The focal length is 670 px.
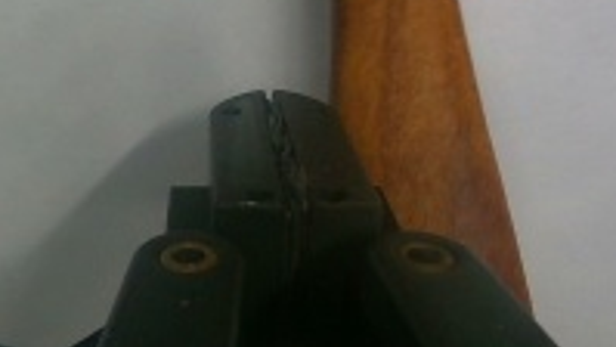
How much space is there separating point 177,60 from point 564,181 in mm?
69

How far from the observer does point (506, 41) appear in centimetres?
12.1

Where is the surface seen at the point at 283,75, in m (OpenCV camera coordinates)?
(-0.005, -0.017, 0.117)

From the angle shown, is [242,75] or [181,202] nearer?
[181,202]

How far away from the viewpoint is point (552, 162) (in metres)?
0.121

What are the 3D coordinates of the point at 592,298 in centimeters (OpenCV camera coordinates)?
(4.6, 2.0, 12.1)

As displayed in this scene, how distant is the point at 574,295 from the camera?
120 mm

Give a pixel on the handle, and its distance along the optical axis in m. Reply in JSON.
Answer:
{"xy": [407, 66], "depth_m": 0.094}

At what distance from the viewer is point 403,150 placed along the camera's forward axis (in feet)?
0.309

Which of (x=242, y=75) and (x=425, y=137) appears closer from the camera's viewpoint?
(x=425, y=137)

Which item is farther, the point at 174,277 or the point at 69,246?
the point at 69,246

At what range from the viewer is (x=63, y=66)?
0.112 metres

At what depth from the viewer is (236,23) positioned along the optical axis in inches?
4.56

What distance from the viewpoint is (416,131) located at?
9.4 cm

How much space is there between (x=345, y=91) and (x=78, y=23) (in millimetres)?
51

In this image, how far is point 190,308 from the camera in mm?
64

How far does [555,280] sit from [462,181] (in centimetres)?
3.6

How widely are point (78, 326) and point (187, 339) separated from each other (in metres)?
0.059
